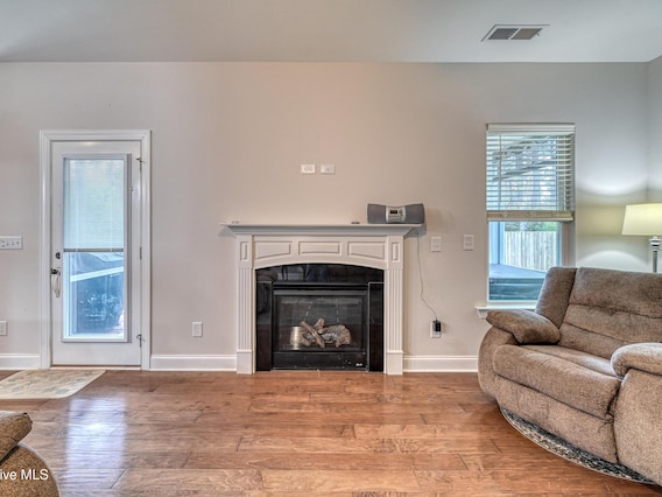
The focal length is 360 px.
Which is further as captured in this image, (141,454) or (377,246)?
(377,246)

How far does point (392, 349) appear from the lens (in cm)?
316

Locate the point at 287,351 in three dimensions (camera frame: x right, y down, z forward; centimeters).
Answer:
(-39, 91, 318)

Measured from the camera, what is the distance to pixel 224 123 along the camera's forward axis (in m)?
3.14

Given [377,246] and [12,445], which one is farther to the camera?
[377,246]

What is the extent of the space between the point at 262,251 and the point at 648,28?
11.0ft

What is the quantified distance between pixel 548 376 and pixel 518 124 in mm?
2220

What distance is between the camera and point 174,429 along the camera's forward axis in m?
2.14

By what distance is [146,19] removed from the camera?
2.47 metres

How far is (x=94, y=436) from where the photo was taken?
204 centimetres

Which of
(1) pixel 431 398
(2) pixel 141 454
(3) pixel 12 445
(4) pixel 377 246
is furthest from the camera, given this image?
(4) pixel 377 246

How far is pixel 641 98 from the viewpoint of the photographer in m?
3.28

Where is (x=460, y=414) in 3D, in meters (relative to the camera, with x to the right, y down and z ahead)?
(0.85, 1.10, 2.41)

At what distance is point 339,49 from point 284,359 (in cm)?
264

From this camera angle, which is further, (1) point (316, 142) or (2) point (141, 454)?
(1) point (316, 142)

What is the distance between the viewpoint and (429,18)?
2526 mm

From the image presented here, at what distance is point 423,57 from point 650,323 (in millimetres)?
2510

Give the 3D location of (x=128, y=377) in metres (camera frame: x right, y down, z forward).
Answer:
(-1.69, 1.08, 2.94)

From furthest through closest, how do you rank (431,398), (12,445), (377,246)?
(377,246), (431,398), (12,445)

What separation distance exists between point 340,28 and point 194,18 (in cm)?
103

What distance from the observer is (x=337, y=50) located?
115 inches

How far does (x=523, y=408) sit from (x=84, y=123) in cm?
401

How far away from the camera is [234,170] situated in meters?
3.15
